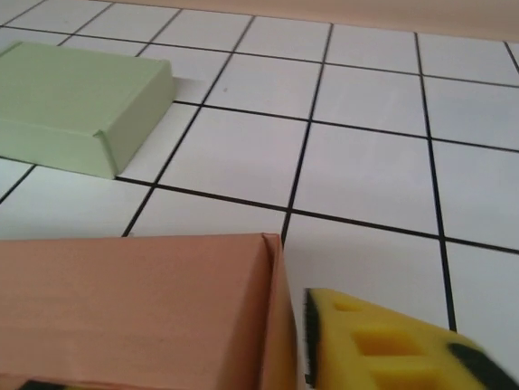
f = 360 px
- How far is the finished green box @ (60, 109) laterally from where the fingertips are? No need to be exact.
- 0.15 m left.
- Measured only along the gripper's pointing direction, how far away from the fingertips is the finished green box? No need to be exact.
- 0.18 m.
